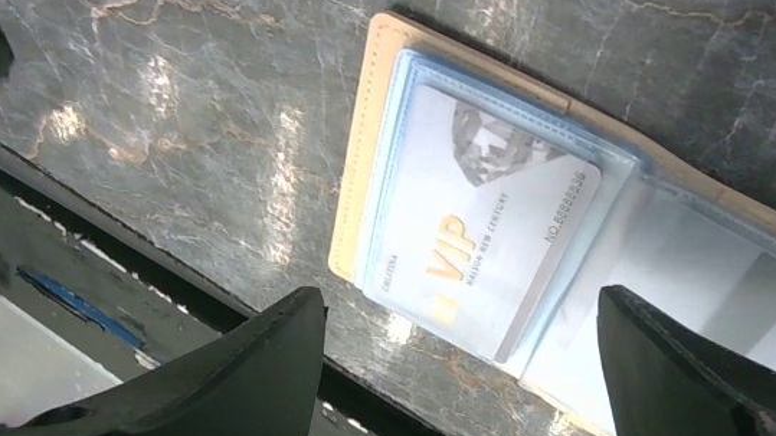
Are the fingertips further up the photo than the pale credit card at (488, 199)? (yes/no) No
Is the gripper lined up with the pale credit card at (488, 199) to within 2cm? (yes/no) Yes
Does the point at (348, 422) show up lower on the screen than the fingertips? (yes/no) Yes
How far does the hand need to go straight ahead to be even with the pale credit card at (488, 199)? 3.7cm
